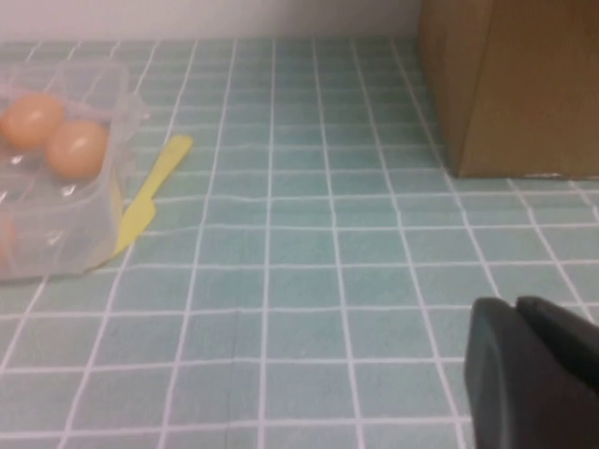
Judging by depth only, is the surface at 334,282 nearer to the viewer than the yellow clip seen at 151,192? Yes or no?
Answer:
yes
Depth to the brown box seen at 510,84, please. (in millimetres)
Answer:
395 mm
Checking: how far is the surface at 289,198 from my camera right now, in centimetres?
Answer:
43.1 cm
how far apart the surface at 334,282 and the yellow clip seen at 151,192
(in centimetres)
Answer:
16.7 cm
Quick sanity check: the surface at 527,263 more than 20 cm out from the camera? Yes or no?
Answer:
yes
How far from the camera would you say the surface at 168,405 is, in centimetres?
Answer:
28.8 cm
